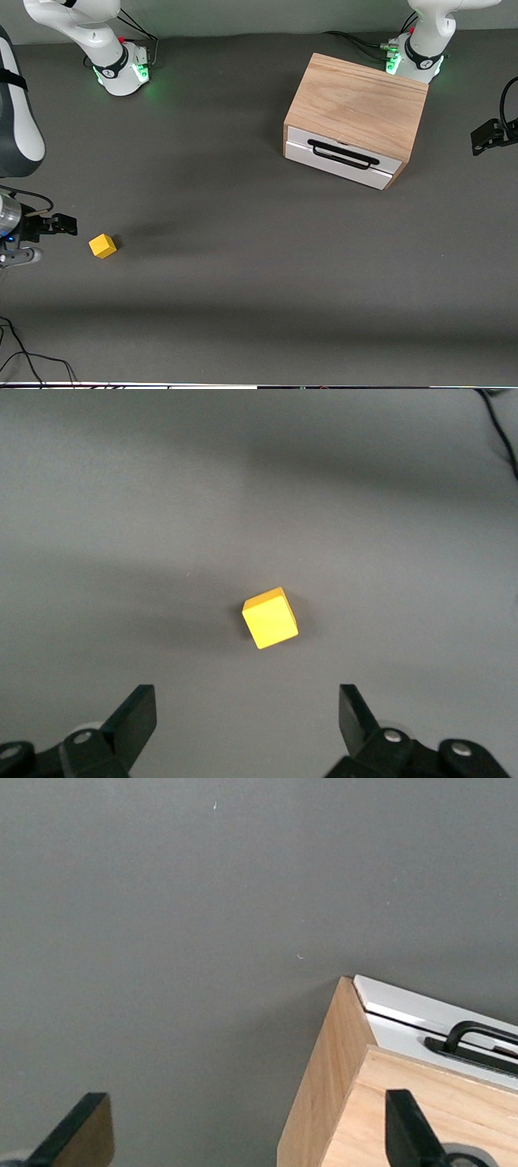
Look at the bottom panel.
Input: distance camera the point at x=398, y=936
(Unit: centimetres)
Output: Approximately 57.1 cm.
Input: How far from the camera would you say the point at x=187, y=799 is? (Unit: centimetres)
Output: Approximately 54.1 cm.
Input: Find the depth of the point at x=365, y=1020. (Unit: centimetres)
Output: Approximately 45.3 cm.
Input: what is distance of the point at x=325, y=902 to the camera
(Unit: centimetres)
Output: Approximately 56.5 cm.
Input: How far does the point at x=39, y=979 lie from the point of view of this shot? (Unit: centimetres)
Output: Approximately 60.9 cm.
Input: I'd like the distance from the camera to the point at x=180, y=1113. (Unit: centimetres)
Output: Approximately 65.0 cm.
